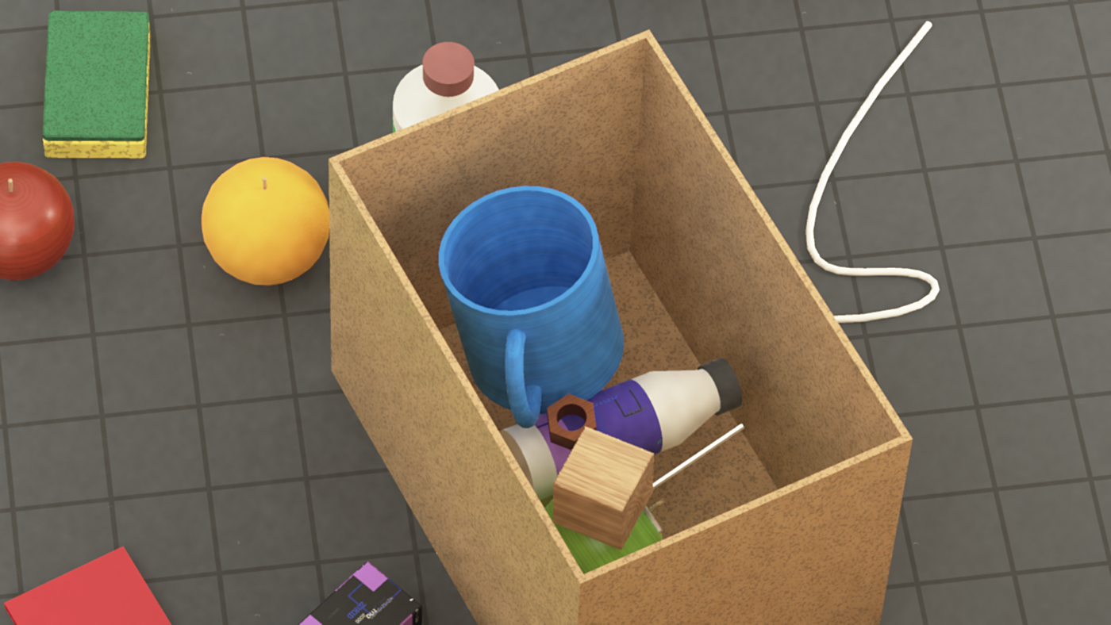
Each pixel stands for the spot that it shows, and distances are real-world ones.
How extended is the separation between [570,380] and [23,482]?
340mm

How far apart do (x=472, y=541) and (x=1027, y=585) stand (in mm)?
331

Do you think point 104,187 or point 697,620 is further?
point 104,187

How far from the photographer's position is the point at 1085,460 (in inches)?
113.96

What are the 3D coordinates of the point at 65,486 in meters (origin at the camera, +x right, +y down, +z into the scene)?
(-0.283, 0.101, 2.863)

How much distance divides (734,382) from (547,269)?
0.124 m

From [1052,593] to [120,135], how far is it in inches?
24.45

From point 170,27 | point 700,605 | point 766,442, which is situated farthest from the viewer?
point 170,27

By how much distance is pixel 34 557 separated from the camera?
2837mm

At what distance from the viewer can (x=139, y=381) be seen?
290.4cm

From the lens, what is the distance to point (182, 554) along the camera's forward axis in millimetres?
2841

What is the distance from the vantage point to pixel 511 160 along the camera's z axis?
2813mm

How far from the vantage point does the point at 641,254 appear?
2941mm

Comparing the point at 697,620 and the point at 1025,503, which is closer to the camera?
the point at 697,620

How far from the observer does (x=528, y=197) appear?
275.4cm

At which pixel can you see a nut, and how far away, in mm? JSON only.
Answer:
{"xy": [566, 409], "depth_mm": 2756}

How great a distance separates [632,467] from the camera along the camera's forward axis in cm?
269.2

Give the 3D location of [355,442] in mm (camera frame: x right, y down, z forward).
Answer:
(-116, 76, 2886)
